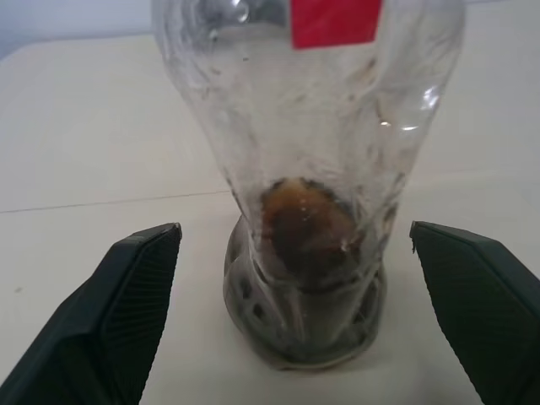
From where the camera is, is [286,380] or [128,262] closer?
[128,262]

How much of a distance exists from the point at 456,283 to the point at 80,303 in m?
0.080

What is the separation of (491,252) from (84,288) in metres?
0.085

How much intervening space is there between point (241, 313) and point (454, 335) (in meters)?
0.061

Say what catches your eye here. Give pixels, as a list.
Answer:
- bottle [309, 169]

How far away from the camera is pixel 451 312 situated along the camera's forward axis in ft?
0.258

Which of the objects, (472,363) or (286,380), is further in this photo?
(286,380)

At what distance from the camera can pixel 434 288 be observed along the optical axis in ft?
0.285

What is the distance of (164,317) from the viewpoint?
0.082 m

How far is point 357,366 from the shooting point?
0.361 ft

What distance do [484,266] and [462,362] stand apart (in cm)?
2.4

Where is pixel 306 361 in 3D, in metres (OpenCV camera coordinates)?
(0.012, 0.050, 0.105)

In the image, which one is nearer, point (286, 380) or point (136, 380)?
point (136, 380)

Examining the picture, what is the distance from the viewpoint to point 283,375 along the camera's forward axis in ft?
0.364

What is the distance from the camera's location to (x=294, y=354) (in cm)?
10.4

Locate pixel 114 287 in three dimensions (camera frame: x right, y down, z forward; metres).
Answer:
(-0.030, 0.016, 0.063)

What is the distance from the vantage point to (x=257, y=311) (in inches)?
4.05

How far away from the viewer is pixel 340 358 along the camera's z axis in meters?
0.108
